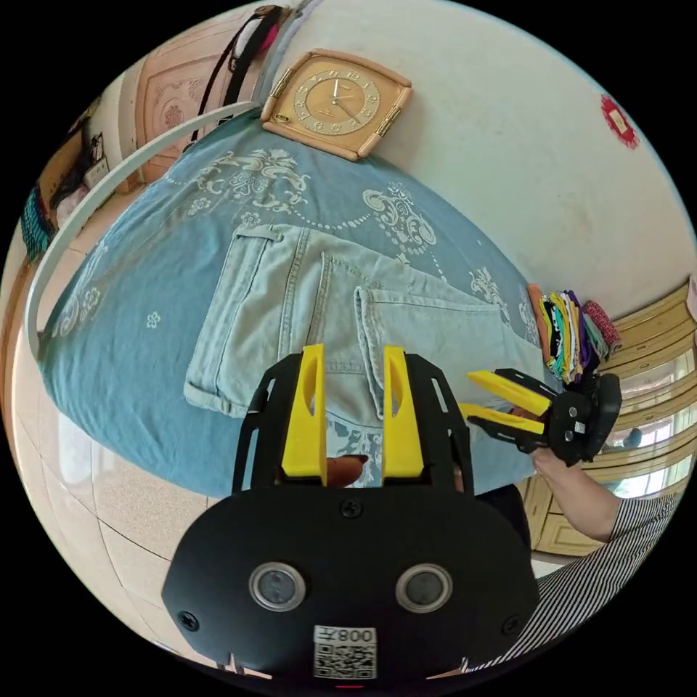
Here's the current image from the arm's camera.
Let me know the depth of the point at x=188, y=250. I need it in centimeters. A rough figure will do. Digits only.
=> 21
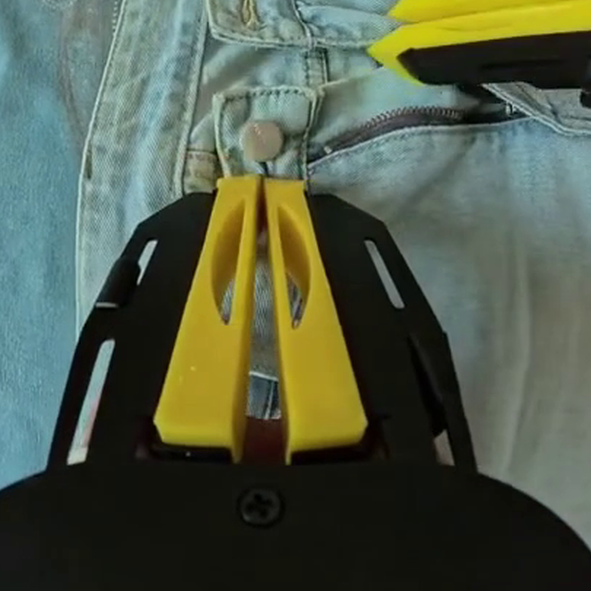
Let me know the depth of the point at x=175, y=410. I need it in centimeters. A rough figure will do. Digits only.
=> 7
